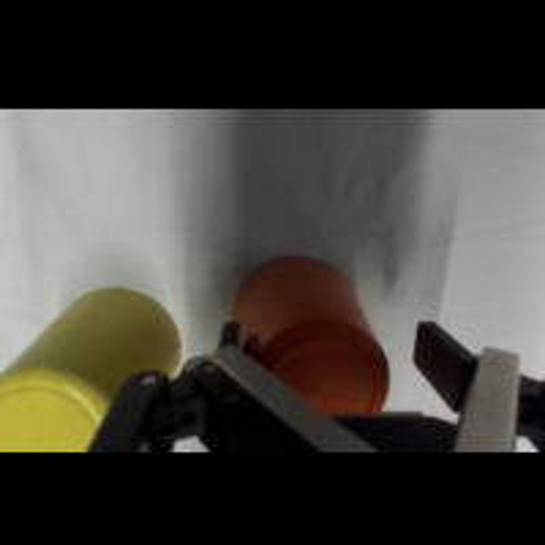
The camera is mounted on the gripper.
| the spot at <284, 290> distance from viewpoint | 155 mm. |
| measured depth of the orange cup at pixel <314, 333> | 123 mm. |
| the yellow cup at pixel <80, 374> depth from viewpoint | 127 mm. |
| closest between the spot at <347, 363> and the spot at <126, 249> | The spot at <347, 363>. |
